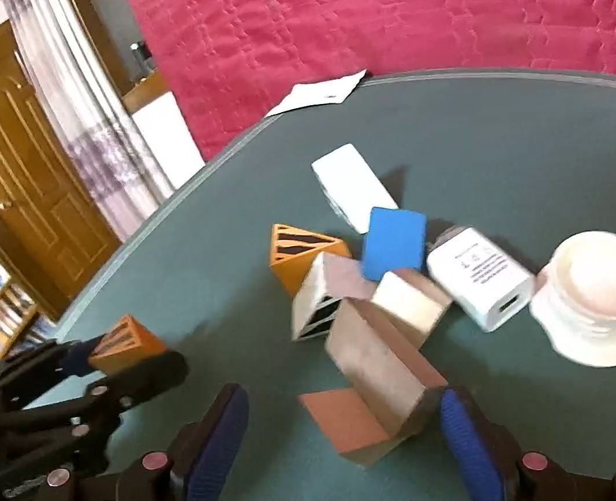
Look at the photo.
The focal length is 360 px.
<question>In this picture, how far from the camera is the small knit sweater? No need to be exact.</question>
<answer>no small knit sweater in this image</answer>
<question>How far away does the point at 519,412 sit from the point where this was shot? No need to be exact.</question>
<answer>11 centimeters</answer>
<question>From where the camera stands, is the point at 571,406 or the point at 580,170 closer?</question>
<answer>the point at 571,406</answer>
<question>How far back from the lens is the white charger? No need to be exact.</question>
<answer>14 centimeters</answer>
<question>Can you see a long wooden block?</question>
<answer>yes</answer>
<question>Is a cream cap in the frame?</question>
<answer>yes</answer>
